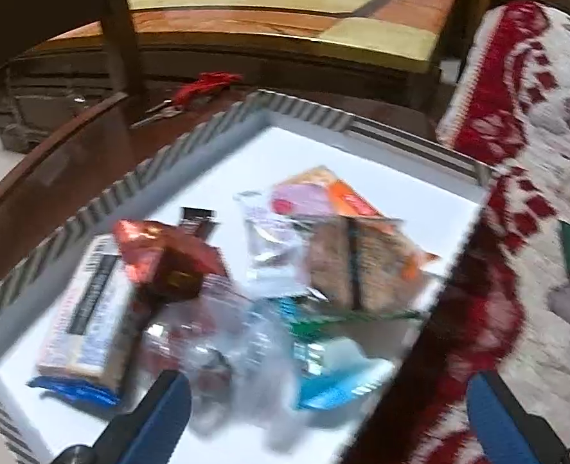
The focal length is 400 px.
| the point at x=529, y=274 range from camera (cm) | 25.0 |
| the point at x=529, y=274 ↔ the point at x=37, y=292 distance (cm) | 35.2 |
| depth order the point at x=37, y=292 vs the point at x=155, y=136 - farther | point at x=155, y=136 |
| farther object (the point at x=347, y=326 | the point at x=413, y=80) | point at x=413, y=80 |
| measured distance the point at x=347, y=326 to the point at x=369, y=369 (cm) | 2.3 |
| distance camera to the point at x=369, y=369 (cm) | 17.4 |
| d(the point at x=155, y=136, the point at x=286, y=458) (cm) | 33.2 |
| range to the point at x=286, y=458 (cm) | 16.6 |
